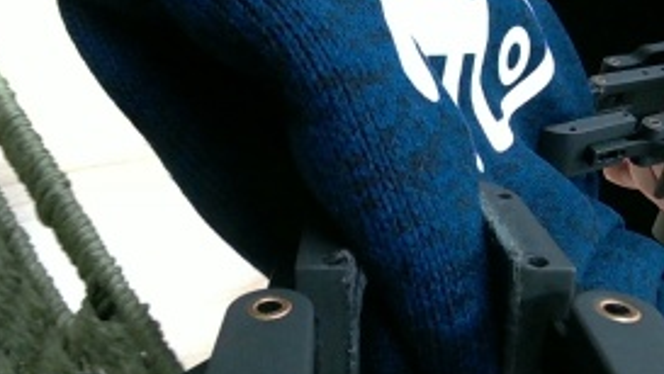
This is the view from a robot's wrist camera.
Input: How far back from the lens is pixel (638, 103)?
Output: ~23.8 cm
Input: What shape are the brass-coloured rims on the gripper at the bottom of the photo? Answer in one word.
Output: Round
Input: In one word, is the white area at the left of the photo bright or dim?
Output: Bright
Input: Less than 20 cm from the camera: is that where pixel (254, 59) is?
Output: Yes
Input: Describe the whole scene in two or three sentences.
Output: Two dark gripper jaws reach up from the bottom of the view around a piece of blue, knitted-looking fabric with a white printed design. A green, fuzzy, ribbed material is at the left beside a bright white area. At the right, part of another dark mechanical device is visible near what looks like a hand.
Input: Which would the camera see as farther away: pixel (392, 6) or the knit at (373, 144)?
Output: Pixel (392, 6)
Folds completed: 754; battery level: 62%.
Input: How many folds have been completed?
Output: 754 folds have been completed.
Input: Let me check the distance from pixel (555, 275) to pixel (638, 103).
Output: ~20.5 cm
